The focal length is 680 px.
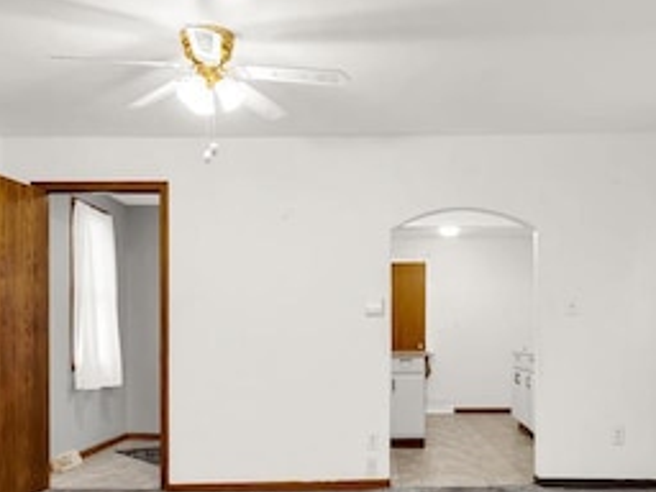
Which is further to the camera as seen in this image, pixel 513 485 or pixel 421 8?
pixel 513 485

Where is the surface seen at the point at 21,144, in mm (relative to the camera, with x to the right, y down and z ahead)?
(-2153, -673, 5223)

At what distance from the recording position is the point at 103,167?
5145 millimetres

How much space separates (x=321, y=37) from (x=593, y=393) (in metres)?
3.07

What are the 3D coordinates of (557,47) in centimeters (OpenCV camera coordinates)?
(115, -96, 349)

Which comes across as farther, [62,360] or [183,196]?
[62,360]

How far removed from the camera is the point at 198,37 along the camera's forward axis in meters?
3.24

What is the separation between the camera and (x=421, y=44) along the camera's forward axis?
3498 millimetres

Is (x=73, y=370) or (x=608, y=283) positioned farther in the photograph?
(x=73, y=370)

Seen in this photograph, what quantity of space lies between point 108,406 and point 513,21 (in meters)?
5.49

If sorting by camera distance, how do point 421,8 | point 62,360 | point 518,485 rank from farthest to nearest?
point 62,360 → point 518,485 → point 421,8

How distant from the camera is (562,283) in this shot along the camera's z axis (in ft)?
15.8

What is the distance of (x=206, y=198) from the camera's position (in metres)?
5.06

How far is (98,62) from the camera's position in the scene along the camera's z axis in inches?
144

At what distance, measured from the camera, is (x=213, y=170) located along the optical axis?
16.6 ft

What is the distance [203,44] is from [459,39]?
120 cm

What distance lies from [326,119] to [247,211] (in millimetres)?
888

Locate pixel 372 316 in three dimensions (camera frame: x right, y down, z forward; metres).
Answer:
(0.34, 0.53, 4.90)

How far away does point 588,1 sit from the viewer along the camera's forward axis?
3018 mm

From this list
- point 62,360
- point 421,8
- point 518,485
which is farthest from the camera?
point 62,360

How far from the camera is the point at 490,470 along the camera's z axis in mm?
5407

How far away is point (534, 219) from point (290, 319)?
189 cm

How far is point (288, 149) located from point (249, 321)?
1255 mm
